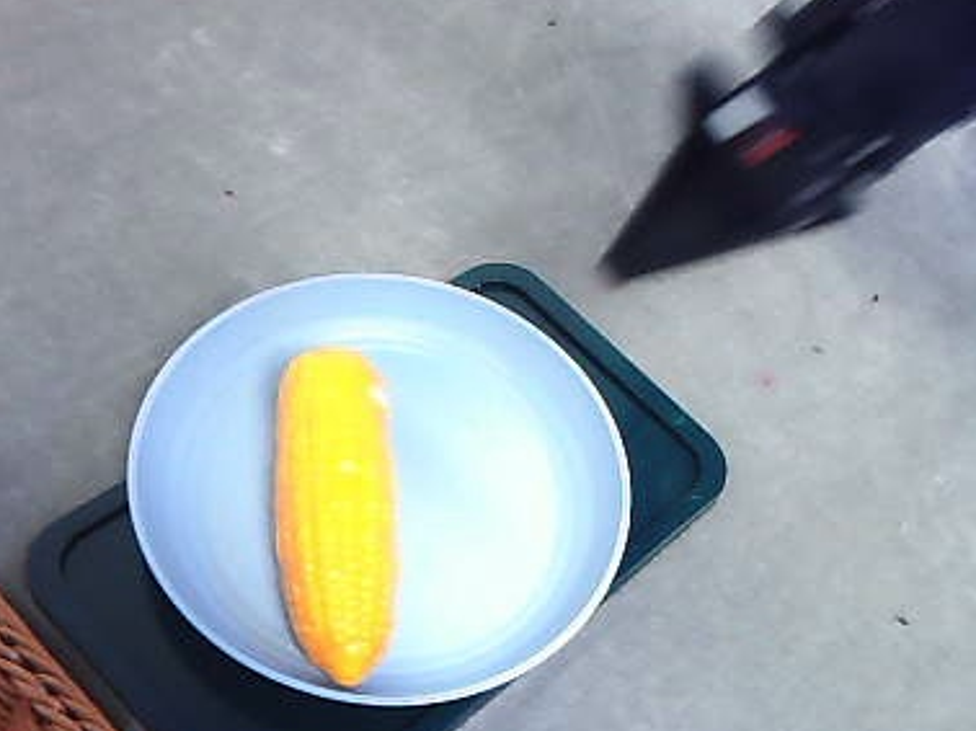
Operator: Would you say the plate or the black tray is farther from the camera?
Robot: plate
